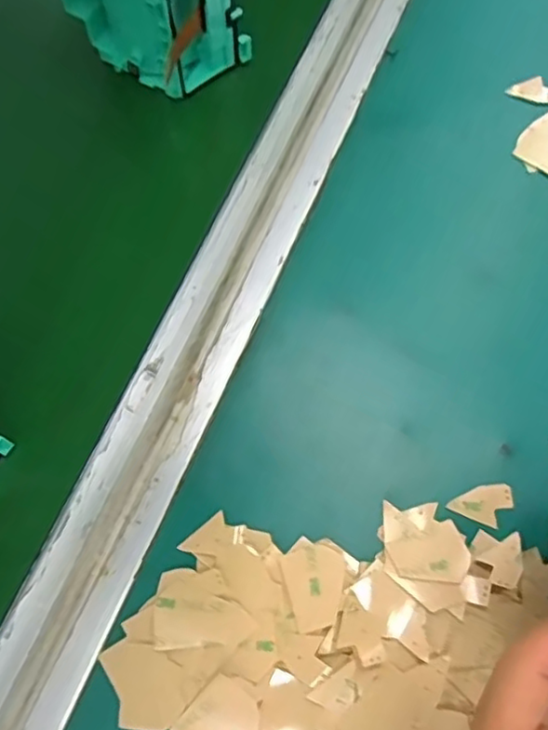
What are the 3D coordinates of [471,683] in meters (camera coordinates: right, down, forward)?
(0.072, 0.116, 0.217)

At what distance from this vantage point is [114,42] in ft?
1.074

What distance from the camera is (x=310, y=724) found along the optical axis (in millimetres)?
212

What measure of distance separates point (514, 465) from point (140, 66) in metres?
0.258

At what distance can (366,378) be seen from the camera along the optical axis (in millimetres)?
272

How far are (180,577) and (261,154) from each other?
199mm

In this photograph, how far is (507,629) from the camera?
0.226 metres

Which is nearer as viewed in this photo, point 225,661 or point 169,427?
point 225,661

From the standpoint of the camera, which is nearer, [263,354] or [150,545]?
[150,545]

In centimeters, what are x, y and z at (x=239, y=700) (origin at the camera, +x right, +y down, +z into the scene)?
(-1.2, 12.0, 21.5)

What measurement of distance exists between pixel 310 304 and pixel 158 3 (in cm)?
14.2

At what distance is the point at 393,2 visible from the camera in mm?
346

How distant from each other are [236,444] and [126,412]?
48 millimetres

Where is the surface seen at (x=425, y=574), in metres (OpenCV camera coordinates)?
(0.058, 0.081, 0.233)

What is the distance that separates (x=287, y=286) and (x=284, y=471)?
0.280 ft

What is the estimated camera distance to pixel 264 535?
0.242 meters

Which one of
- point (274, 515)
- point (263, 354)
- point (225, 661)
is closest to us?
point (225, 661)

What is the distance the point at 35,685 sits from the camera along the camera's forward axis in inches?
8.82

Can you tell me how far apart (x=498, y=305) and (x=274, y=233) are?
0.351 feet

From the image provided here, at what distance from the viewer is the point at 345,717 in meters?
0.212

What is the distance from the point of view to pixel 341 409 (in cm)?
26.8

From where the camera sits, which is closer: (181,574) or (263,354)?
(181,574)

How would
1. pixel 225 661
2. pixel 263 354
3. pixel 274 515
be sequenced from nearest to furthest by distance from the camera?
pixel 225 661 → pixel 274 515 → pixel 263 354
